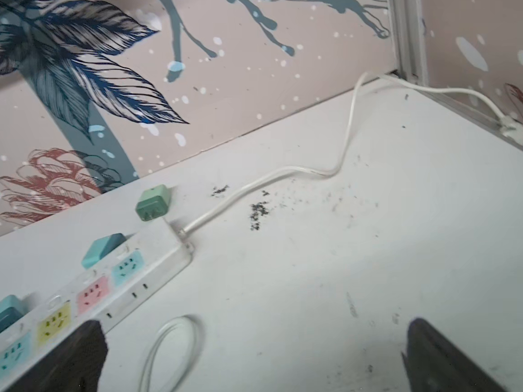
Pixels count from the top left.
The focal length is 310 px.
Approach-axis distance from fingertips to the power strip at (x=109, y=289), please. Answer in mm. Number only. 171
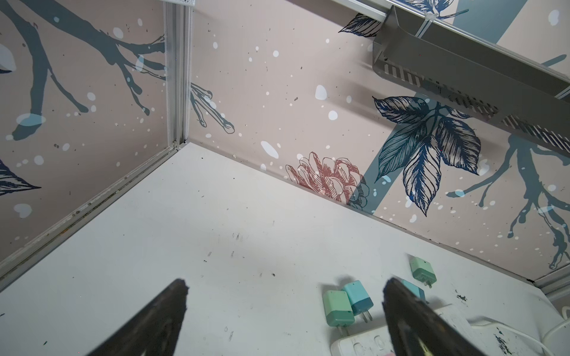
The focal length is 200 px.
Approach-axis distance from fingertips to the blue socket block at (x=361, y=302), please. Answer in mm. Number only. 158
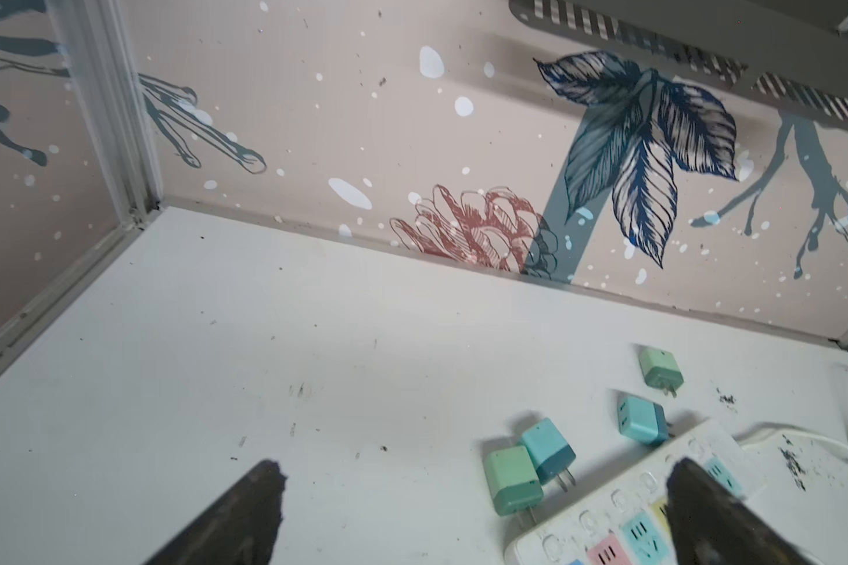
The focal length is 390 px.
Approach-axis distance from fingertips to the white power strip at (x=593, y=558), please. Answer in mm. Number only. 119
